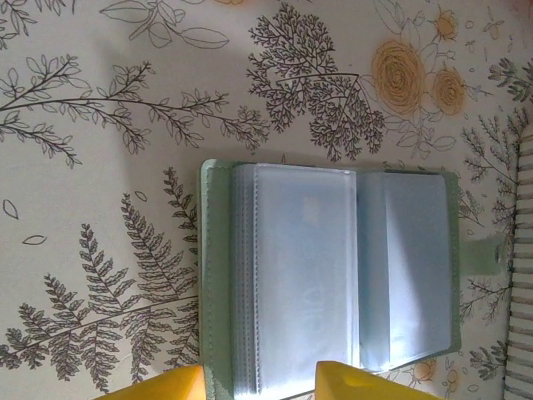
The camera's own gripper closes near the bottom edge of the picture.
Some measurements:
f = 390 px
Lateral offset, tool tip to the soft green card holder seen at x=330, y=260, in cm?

For the soft green card holder seen at x=330, y=260: 3.2 cm to the right.

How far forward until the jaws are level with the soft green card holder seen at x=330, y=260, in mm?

The soft green card holder seen at x=330, y=260 is 82 mm ahead.

